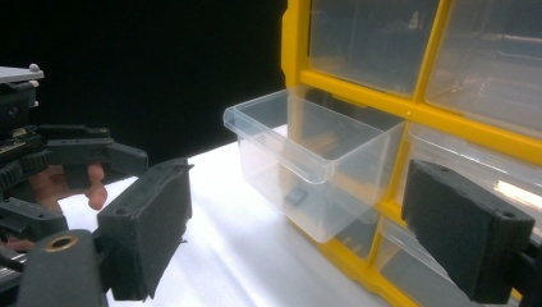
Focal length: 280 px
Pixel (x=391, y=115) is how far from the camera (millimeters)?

Estimated at 227 millimeters.

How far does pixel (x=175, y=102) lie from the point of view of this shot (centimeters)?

It's 75 centimeters away.

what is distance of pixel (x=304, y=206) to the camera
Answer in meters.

Close to 0.21 meters.

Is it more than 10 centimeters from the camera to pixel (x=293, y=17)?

yes

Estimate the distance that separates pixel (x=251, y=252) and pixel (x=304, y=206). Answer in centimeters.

Somewhere around 17 centimeters.

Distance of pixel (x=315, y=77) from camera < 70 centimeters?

yes

